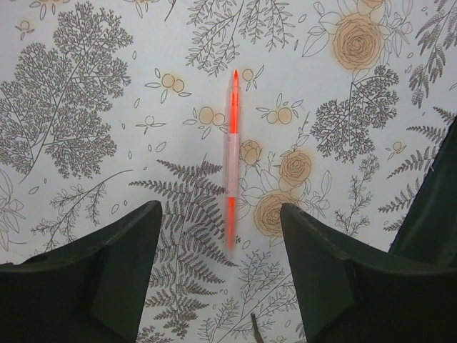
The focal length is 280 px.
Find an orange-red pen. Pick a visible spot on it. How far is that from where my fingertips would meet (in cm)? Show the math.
Where the fingertips would meet: pixel (220, 208), depth ≈ 14.9 cm
Orange-red pen: pixel (233, 137), depth ≈ 20.7 cm
Forward = object depth − fingertip depth = 20.7 − 14.9 = 5.8 cm
Right of the fingertips ≈ 0.9 cm
Down from the fingertips ≈ -4.5 cm
Total distance = √(forward² + right² + down²) = √(5.8² + 0.9² + (-4.5)²) = 7.4 cm
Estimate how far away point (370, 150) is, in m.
0.231
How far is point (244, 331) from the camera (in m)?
0.251
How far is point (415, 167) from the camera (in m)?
0.239
